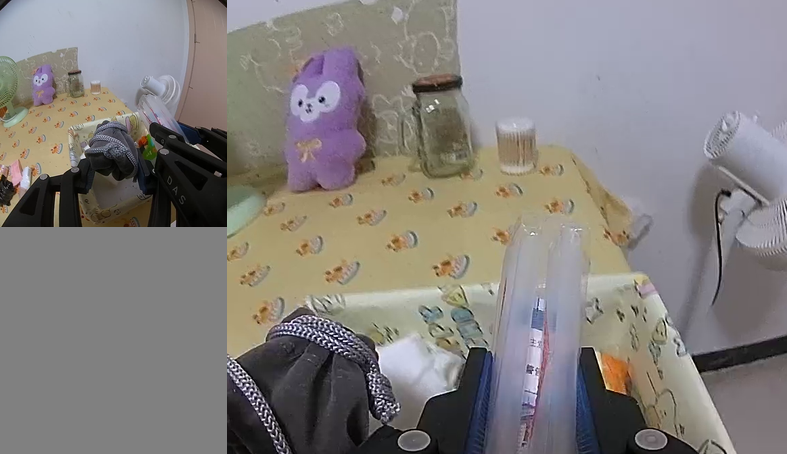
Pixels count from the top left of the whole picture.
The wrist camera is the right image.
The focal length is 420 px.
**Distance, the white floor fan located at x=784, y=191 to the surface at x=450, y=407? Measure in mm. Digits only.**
662

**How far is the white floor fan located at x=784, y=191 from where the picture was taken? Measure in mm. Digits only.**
560

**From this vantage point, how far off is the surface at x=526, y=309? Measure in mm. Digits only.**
124

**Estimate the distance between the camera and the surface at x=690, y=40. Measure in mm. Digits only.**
633

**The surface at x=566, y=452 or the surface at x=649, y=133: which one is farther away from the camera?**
surface at x=649, y=133

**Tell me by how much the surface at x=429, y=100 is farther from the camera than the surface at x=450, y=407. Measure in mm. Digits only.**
463

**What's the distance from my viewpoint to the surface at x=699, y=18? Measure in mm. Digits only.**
614

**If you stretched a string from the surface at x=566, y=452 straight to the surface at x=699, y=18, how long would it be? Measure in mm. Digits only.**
744

